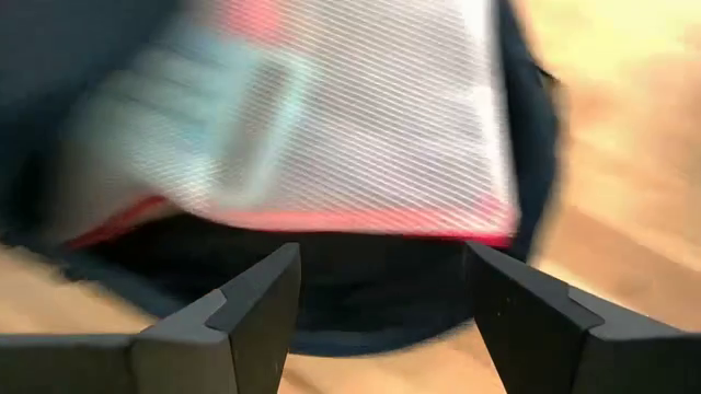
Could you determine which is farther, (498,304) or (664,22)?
(664,22)

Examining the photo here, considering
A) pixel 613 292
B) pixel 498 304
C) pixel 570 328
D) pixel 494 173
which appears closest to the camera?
pixel 570 328

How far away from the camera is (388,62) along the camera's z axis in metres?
0.209

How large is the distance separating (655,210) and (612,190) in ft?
0.097

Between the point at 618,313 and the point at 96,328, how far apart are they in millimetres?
353

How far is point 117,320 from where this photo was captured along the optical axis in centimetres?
28.7

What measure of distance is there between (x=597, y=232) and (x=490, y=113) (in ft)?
0.415

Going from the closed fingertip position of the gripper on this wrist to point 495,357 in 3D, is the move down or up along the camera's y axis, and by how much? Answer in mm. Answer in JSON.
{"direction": "down", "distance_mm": 21}

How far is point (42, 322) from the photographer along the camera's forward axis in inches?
11.66

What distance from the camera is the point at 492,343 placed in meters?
0.089

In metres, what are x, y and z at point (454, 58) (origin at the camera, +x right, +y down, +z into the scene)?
(0.058, -0.080, 0.202)

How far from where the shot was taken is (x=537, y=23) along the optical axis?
254 millimetres

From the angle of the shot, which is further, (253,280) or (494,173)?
(494,173)

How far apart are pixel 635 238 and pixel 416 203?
0.167m

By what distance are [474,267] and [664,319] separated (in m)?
0.228

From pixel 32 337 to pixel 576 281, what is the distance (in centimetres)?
28.1

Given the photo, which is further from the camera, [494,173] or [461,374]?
[461,374]

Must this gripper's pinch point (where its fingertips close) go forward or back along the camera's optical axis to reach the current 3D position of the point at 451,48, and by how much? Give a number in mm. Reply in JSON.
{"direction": "forward", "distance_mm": 93}

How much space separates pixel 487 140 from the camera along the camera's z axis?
0.189 metres

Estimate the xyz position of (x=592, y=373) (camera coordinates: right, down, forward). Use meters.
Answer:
(0.039, 0.029, 0.058)

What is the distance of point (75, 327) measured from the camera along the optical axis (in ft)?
0.956

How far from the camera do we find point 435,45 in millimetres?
205

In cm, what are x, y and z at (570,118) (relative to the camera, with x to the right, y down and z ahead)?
(15.4, -5.6, 24.8)

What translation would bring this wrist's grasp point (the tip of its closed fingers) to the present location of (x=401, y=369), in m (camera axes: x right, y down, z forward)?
(0.026, 0.105, 0.146)

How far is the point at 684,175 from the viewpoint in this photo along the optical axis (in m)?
0.237

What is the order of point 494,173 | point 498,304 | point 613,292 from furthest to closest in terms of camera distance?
point 613,292, point 494,173, point 498,304

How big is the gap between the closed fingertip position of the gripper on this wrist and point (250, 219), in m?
0.116
